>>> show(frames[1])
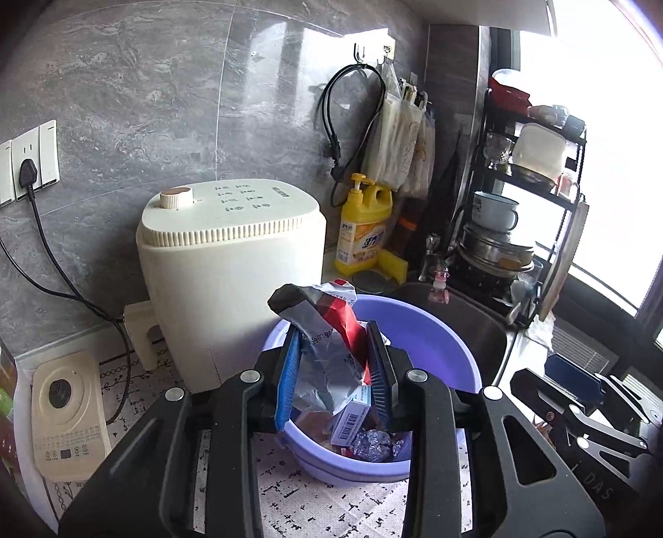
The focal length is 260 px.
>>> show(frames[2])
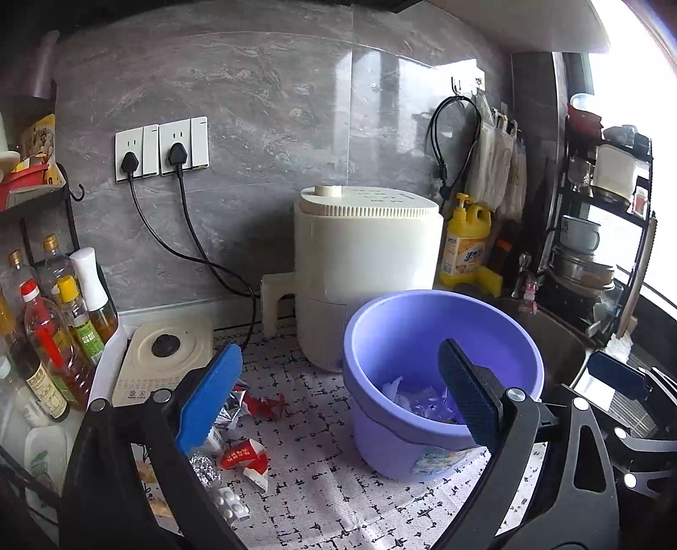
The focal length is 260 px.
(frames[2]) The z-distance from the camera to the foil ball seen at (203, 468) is 195 millimeters.
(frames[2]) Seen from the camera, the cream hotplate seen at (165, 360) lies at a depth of 337 millimeters.
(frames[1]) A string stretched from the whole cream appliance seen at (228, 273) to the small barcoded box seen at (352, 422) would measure 184 millimeters.
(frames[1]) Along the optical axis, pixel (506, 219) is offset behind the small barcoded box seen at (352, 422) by 322 millimeters.
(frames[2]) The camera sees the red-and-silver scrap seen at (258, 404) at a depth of 290 millimeters.
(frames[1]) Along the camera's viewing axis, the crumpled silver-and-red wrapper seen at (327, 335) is 111 millimeters out.
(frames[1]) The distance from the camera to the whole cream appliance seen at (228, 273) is 195 millimeters.
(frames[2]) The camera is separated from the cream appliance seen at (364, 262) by 300 millimeters.
